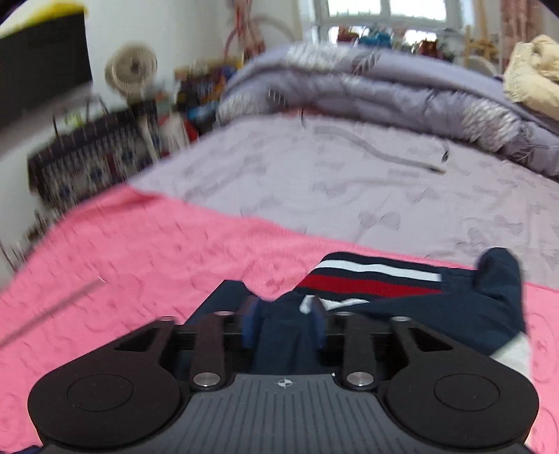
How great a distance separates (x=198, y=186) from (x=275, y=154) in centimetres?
17.4

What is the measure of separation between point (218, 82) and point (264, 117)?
117.8 centimetres

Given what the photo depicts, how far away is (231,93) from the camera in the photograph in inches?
30.76

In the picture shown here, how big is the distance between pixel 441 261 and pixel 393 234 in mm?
66

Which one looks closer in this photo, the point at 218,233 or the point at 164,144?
the point at 218,233

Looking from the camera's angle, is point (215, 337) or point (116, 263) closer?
point (215, 337)

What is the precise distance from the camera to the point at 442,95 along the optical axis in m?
0.494

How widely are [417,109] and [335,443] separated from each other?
706 mm

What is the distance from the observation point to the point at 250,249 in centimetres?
27.4

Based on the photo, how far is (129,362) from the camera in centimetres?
5.7

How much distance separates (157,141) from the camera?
51.89 inches

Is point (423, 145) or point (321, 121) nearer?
point (423, 145)

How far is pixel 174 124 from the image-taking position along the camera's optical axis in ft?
4.547

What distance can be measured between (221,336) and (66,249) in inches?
14.89

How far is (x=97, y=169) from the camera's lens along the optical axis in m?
1.041

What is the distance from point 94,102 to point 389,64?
154.1cm

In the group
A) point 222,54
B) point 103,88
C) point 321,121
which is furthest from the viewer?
point 222,54

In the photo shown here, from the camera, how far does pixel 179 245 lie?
292 mm

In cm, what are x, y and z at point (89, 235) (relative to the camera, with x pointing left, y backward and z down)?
(29.6, -31.7, -1.0)

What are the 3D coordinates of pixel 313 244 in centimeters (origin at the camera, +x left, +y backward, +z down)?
(-3.0, -27.0, 0.3)

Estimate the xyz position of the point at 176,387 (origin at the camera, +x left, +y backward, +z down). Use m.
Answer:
(0.025, -0.051, 0.034)

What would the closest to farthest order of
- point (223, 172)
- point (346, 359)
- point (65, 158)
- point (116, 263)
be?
point (346, 359), point (116, 263), point (223, 172), point (65, 158)

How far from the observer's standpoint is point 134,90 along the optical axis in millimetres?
986
